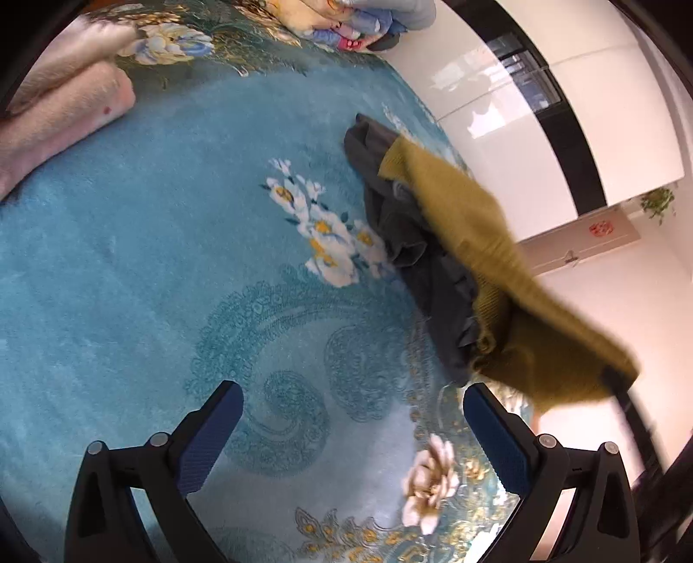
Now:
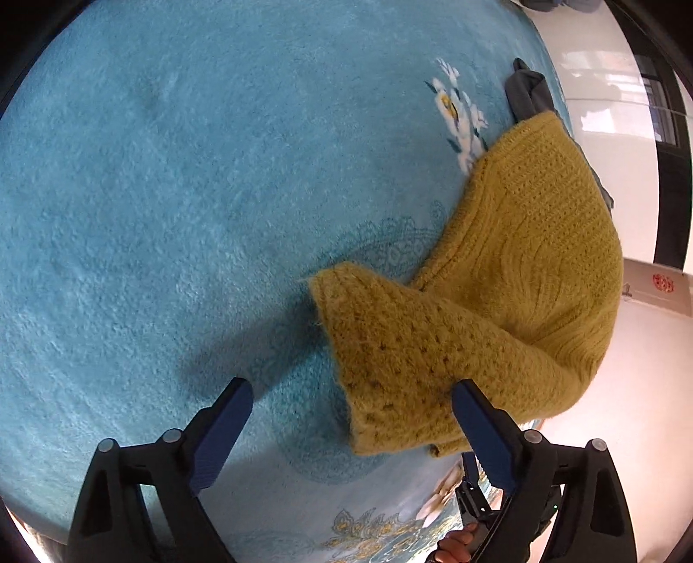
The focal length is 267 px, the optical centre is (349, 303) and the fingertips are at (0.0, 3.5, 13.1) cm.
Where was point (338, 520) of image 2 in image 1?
[299, 520]
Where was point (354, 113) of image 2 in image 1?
[210, 231]
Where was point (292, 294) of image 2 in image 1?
[197, 341]
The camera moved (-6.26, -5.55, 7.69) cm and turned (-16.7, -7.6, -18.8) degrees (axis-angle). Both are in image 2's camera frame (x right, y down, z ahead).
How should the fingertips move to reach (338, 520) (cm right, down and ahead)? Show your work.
In image 1: (299, 520)
Lens distortion: noticeable, but triangulation still works here
With the camera's turn undone = (299, 520) rotated by (16.7, 7.6, 18.8) degrees = (295, 394)
Shift in y = 394 - 520 = -126 px
Pixels from centre = 394 - 303 = 91 px
Depth = (focal length * move down - pixels from centre * move ahead) / shift = (267 * (-5.55) - 91 * 7.69) / (-126) = (-1481.85 - 699.79) / (-126) = -2181.64 / (-126) = 17.3 cm
Right of the camera ≈ -1.0 cm
Down from the camera ≈ 18.7 cm
Offset = (right, down, depth) - fingertips = (-1.0, 18.7, 17.3) - (0.0, 3.5, 13.1) = (-1.0, 15.2, 4.2) cm
Between the fingers? no
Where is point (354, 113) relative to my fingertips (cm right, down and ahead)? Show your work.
In image 1: (210, 231)
Lens distortion: too large to triangulate
Depth by eye ≈ 11.3 cm
Right of the camera ≈ 0.3 cm
Down from the camera ≈ -9.8 cm
Offset = (right, down, depth) - fingertips = (0.3, -9.8, 11.3) - (0.0, 3.5, 13.1) = (0.3, -13.3, -1.8) cm
Between the fingers? no
